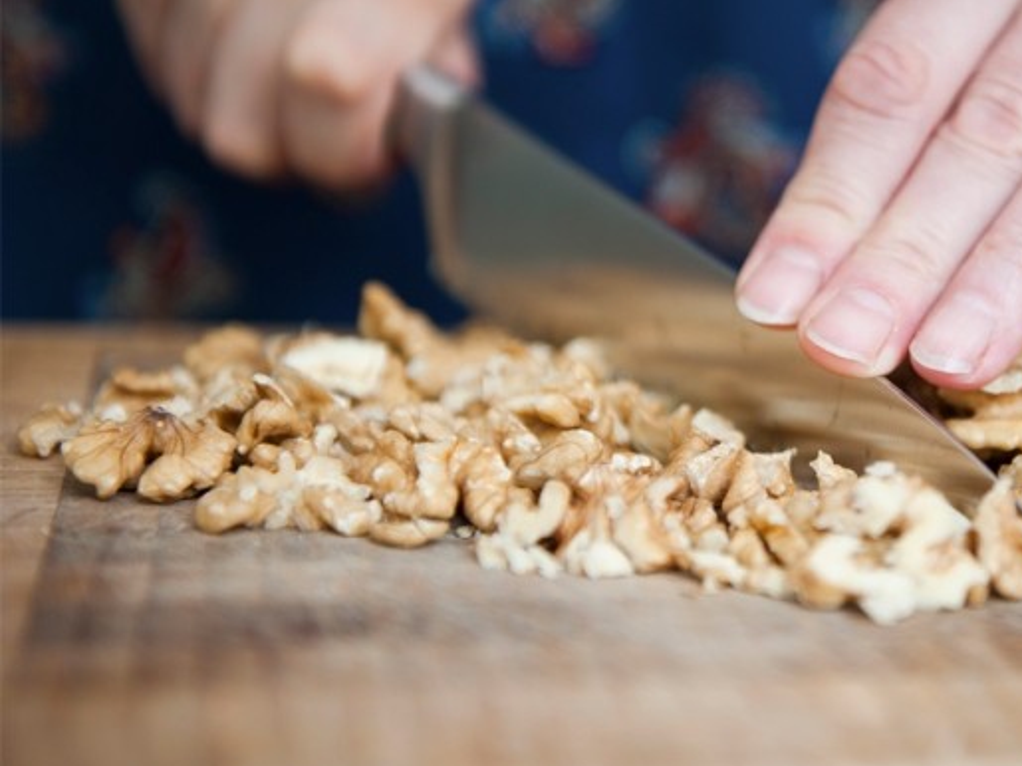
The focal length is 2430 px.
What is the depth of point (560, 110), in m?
0.659
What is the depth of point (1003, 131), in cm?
48.6
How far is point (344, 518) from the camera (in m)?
0.437
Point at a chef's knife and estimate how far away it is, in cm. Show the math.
Pixel: (638, 294)
Opposite edges: (393, 133), (971, 503)
Apparent size = √((971 − 393)² + (503 − 133)²) = 686 px
Real size ≈ 15.0 cm
Depth = focal length × real size / apparent size = 2430 × 15.0 / 686 = 53.1 cm
